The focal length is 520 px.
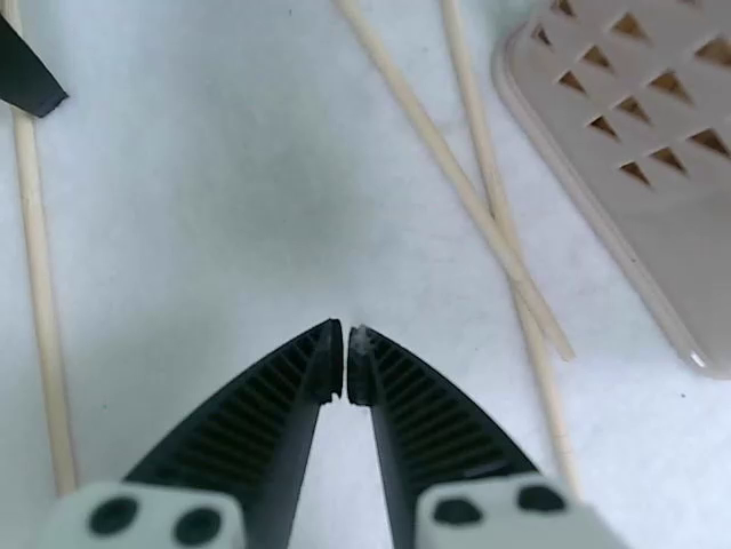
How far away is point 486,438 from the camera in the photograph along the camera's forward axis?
92 mm

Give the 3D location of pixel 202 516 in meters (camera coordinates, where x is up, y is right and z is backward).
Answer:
(-0.035, -0.022, -0.074)

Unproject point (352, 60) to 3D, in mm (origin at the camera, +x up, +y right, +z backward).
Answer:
(75, -2, -190)

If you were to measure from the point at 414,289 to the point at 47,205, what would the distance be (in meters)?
0.13

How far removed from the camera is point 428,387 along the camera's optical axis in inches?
4.24

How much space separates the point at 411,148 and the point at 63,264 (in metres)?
0.13

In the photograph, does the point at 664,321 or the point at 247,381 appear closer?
the point at 247,381

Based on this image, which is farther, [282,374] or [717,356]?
[717,356]

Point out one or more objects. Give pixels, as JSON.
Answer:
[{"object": "basket wall", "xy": [640, 172]}]

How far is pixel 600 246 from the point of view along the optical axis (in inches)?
7.14

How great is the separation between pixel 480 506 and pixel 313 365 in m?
0.05

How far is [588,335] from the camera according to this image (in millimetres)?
182

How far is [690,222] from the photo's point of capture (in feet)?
0.43

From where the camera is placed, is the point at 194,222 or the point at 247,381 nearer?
the point at 247,381

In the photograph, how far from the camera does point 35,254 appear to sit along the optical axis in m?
0.18

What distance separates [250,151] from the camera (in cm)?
18.6

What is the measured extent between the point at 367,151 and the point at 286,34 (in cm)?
5.3

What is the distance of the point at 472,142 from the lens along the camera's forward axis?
187 mm
